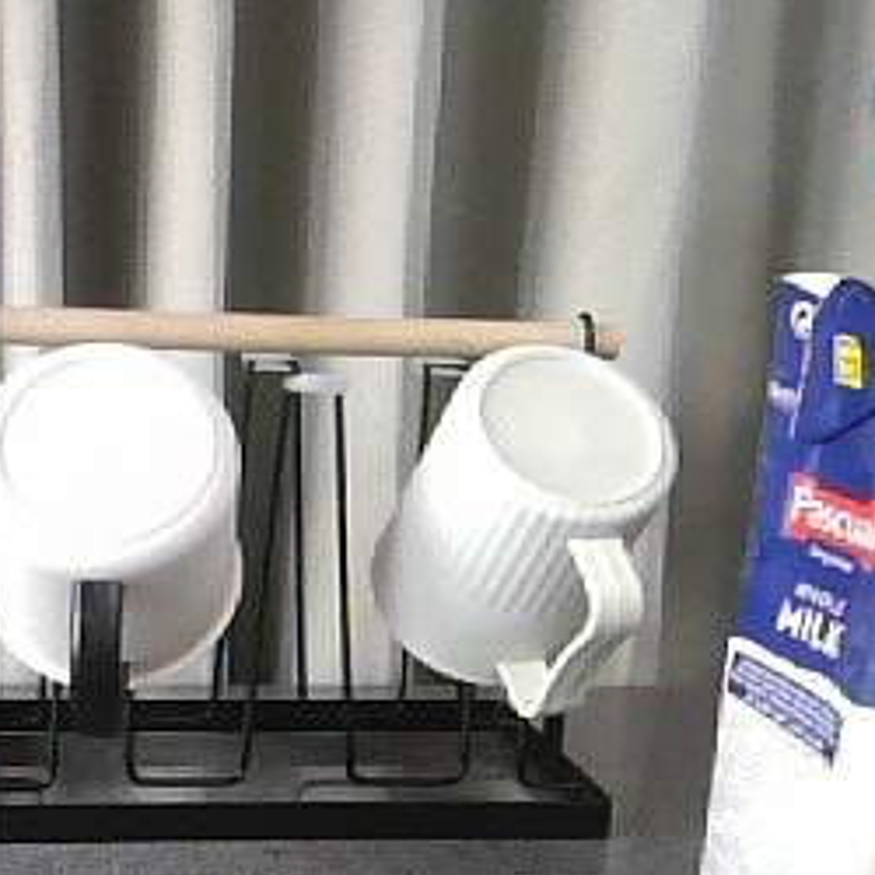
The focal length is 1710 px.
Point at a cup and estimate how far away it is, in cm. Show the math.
Pixel: (502, 575)
Edges: (456, 676), (617, 373)
Size in pixels = sqrt((617 - 456)^2 + (676 - 373)^2) = 343 px
True size ≈ 11.6 cm
Depth = focal length * true size / size in pixels = 1710 * 11.6 / 343 = 57.8 cm
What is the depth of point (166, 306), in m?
0.734
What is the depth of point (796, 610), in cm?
42.7
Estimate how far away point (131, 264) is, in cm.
75.6
